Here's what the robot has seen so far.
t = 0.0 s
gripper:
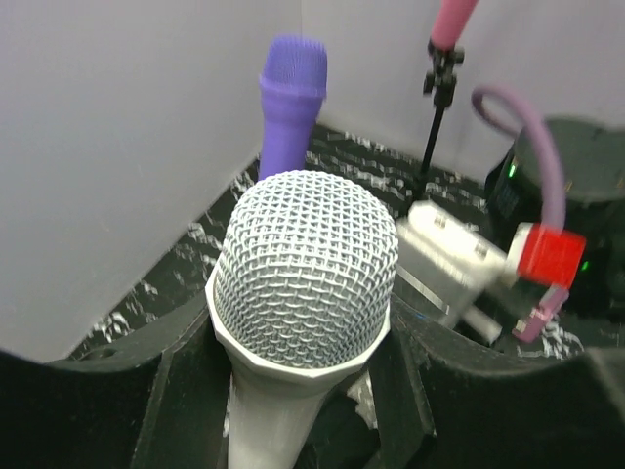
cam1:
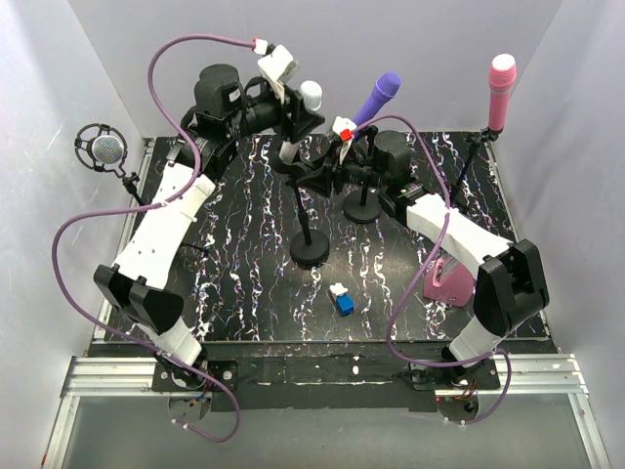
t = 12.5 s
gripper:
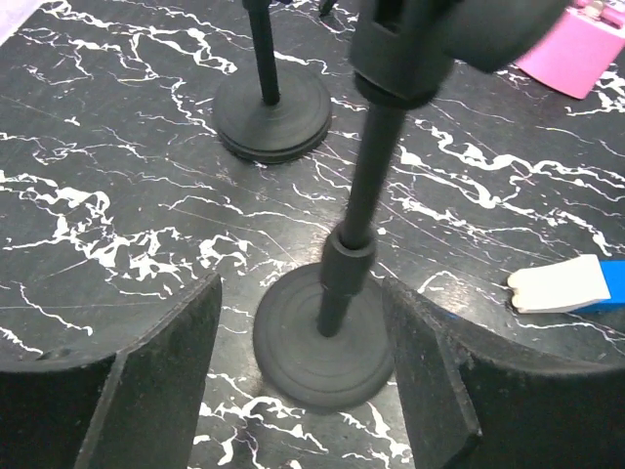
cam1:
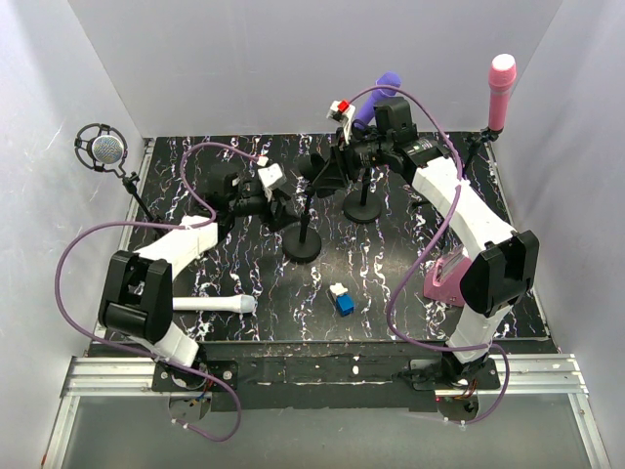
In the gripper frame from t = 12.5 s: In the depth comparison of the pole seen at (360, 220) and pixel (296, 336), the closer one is the pole seen at (360, 220).
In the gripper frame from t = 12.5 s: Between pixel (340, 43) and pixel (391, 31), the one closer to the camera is pixel (391, 31).
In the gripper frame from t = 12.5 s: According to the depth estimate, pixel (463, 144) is 0.36 m from the camera.
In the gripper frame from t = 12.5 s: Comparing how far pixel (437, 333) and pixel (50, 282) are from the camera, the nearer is pixel (437, 333).
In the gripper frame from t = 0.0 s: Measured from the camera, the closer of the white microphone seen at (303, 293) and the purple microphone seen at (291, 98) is the white microphone.
